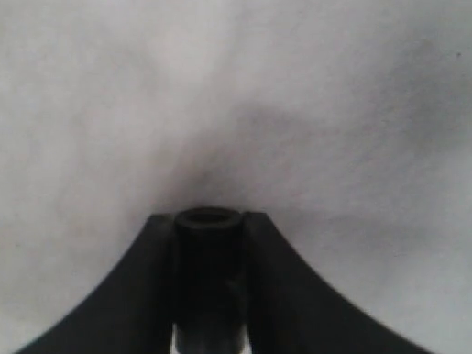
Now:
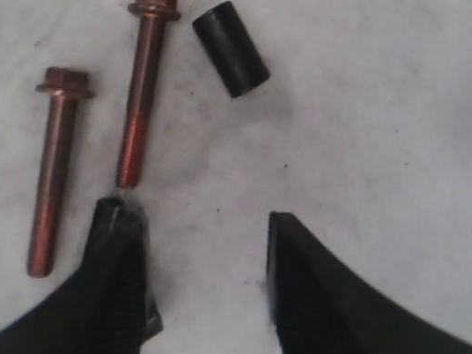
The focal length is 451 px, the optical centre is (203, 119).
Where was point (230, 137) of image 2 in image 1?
out of view
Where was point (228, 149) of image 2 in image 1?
out of view
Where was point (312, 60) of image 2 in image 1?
[33, 273]
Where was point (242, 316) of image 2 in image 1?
out of view
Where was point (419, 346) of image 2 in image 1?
on the gripper
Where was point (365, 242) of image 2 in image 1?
out of view
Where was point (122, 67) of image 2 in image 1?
out of view
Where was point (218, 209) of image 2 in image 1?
out of view
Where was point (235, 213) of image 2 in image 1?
out of view
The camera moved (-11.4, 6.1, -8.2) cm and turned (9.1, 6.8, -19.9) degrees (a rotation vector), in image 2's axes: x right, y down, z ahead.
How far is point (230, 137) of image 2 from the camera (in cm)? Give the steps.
Match in image 1: out of view, so can't triangulate
Estimated depth: about 17.9 cm
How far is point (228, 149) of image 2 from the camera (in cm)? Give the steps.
Match in image 1: out of view, so can't triangulate
Estimated depth: about 17.9 cm
